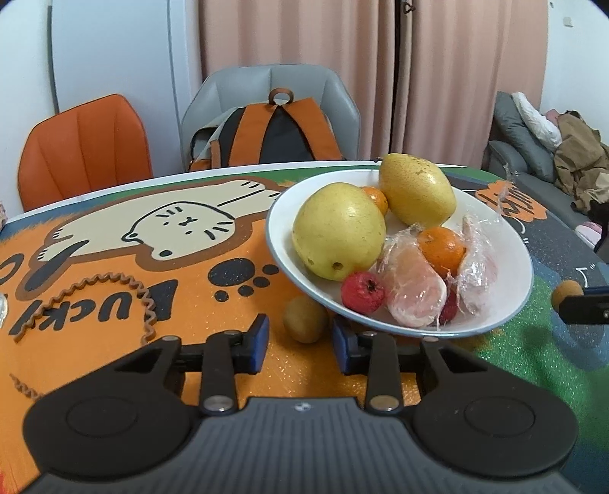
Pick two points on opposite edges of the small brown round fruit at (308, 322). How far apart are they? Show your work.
True size ≈ 2.6 cm
Endpoints: (286, 307), (323, 332)
Size in pixels = √((323 − 286)² + (332 − 307)²) = 45 px
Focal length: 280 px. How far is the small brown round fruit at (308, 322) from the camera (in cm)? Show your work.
Depth = focal length × true size ÷ size in pixels = 280 × 2.6 ÷ 45 = 16.2 cm
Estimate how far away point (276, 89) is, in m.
0.61
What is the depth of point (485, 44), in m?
1.12
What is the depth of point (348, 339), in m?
0.11
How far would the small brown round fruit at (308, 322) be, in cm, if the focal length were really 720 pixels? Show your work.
Depth = focal length × true size ÷ size in pixels = 720 × 2.6 ÷ 45 = 41.6 cm
